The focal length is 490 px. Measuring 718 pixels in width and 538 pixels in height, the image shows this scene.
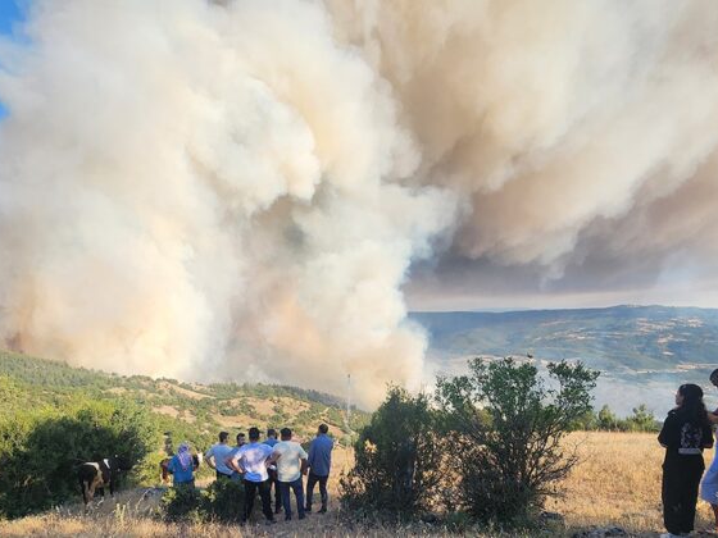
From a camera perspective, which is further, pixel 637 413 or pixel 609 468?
pixel 637 413

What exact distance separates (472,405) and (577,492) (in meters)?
5.33

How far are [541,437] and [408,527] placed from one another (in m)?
2.29

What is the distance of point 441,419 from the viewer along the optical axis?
7610mm

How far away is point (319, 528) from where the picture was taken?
7.57m

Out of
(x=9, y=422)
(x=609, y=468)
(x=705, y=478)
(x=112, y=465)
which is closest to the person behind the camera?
(x=705, y=478)

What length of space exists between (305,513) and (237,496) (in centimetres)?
132

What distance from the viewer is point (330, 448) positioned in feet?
31.1

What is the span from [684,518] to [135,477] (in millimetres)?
20957

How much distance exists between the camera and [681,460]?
5.88 m

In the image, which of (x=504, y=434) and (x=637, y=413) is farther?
(x=637, y=413)

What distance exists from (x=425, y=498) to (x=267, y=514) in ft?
9.46

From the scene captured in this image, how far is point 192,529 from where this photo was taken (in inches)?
304

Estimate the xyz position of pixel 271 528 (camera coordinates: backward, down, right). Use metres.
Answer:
(-8.18, 4.24, -1.40)

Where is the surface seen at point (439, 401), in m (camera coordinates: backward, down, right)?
(-7.90, 2.17, 1.32)

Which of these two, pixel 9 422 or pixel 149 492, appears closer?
pixel 149 492

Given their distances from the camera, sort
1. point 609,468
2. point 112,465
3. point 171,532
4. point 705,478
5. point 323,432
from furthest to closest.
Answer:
point 112,465
point 609,468
point 323,432
point 171,532
point 705,478

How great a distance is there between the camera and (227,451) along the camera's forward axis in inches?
410

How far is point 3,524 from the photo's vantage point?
470 inches

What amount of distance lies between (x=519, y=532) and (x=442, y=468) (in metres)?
1.66

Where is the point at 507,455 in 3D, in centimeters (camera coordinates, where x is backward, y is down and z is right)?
(-708, 276, 220)

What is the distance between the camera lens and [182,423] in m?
79.4

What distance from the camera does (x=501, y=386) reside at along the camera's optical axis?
7129 mm
